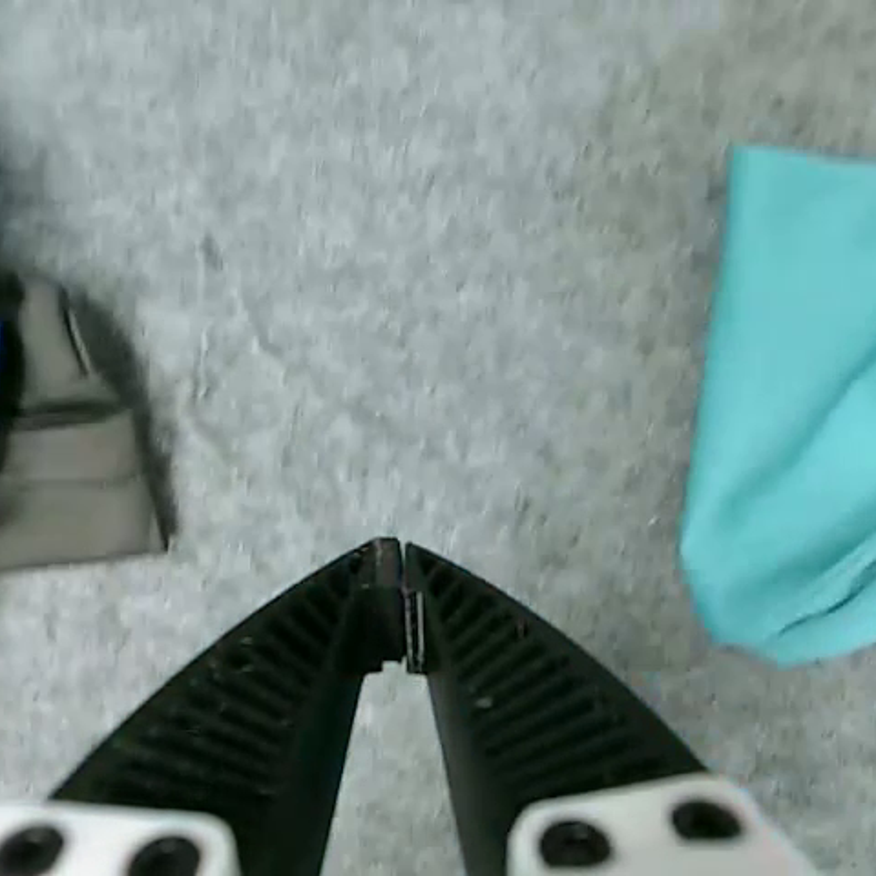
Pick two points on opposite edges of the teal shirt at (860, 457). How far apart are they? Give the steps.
Actual span ≈ 13.1 cm
Edges: (860, 161), (860, 646)
Span in the image = 646 - 161 = 485 px
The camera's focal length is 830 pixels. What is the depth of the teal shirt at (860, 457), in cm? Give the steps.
Depth = focal length × actual span / span in the image = 830 × 13.1 / 485 = 22.4 cm
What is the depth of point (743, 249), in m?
0.21
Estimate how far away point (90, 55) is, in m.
0.21
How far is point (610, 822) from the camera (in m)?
0.07
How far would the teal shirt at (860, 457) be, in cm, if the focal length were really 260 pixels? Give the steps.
Depth = focal length × actual span / span in the image = 260 × 13.1 / 485 = 7.0 cm
